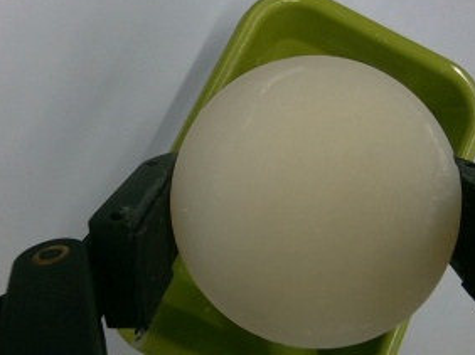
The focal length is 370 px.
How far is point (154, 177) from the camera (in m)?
0.081
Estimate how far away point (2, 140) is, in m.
0.144
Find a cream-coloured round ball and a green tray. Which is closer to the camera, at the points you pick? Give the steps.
Cream-coloured round ball: at (315, 194), depth ≈ 7.4 cm
Green tray: at (295, 24), depth ≈ 13.6 cm
Comparison: 7.4 < 13.6
Closer to the camera: cream-coloured round ball
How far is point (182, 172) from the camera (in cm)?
7.9
